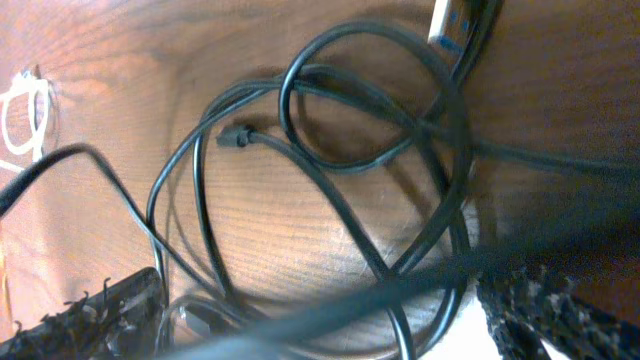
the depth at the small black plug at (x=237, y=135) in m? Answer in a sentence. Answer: The camera sees the small black plug at (x=237, y=135) at a depth of 0.153 m.
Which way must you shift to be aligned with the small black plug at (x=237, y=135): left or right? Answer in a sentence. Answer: To grasp the small black plug at (x=237, y=135), the jaws have to slide left.
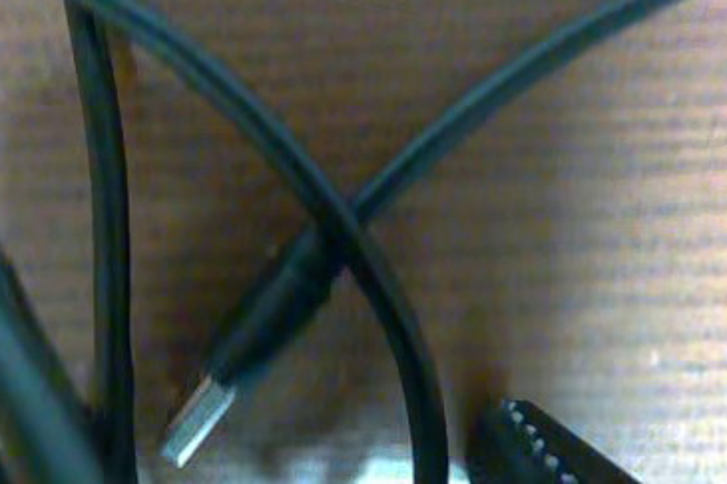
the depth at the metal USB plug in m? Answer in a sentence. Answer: The camera sees the metal USB plug at a depth of 0.097 m.
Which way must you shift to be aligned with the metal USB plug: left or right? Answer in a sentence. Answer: To grasp the metal USB plug, the jaws have to slide left.
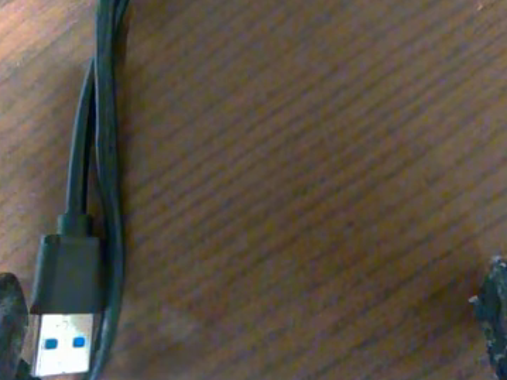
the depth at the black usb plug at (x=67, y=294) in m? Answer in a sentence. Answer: The camera sees the black usb plug at (x=67, y=294) at a depth of 0.106 m.
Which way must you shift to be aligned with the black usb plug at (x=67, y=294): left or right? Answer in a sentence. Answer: To grasp the black usb plug at (x=67, y=294), the jaws have to slide left.
